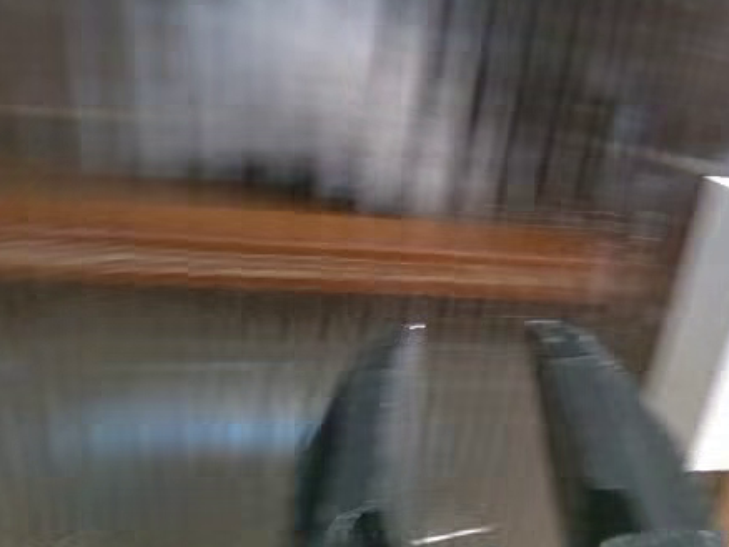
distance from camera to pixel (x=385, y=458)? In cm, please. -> Roughly 7.6cm
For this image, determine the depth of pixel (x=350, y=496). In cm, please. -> Roughly 7.1cm
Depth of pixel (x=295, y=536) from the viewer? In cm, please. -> Roughly 6.8cm
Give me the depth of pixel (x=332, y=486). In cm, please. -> Roughly 7.2cm
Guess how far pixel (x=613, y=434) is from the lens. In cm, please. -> Roughly 7.5cm
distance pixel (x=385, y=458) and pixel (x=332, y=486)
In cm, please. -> Roughly 0.8cm
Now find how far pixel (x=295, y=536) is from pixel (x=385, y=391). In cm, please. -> Roughly 2.6cm
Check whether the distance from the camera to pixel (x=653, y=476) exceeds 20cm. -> No
